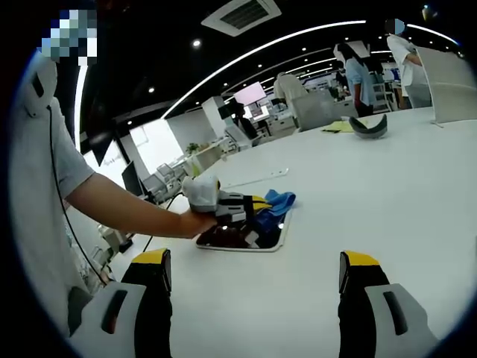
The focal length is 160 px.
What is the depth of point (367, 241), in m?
0.18
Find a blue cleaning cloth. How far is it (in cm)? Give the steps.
Location: (269, 218)
Edge pixels: (262, 228), (283, 193)
Apparent span = sqrt((283 - 262)**2 + (228 - 193)**2) = 41 px
True span ~ 9.2 cm
Distance = focal length * true span / apparent span = 160 * 9.2 / 41 = 35.9 cm
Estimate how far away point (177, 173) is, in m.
4.17
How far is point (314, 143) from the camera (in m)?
0.68
